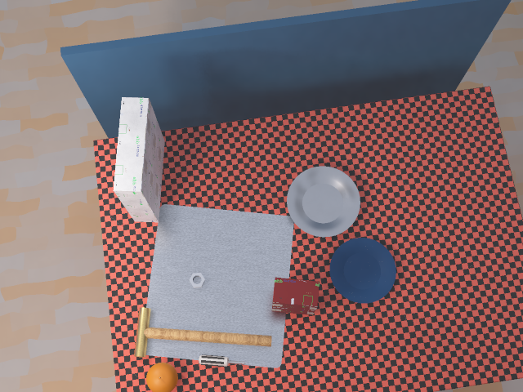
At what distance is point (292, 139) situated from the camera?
187.0cm

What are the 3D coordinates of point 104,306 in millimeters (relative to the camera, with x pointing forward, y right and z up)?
(2378, -494, -348)

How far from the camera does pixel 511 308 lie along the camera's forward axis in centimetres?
176.0

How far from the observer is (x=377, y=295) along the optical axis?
175.6cm

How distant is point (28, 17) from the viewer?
2.645 metres

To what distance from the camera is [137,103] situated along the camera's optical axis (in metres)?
1.600

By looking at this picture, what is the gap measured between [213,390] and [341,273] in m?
0.398

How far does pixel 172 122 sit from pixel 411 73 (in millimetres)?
675

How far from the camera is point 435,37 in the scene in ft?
6.113

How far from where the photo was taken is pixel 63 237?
243.7 centimetres

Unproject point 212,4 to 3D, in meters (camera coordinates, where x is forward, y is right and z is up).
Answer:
(2.659, -0.174, 0.673)

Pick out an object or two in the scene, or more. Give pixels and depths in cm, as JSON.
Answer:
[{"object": "hammer", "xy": [189, 336], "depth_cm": 171.7}, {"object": "plate", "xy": [363, 270], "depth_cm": 178.0}]

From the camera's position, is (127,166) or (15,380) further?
(15,380)

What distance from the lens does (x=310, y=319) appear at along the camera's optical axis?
175.3 cm

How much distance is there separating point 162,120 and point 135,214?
1.491 ft

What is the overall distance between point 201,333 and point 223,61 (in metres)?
0.645
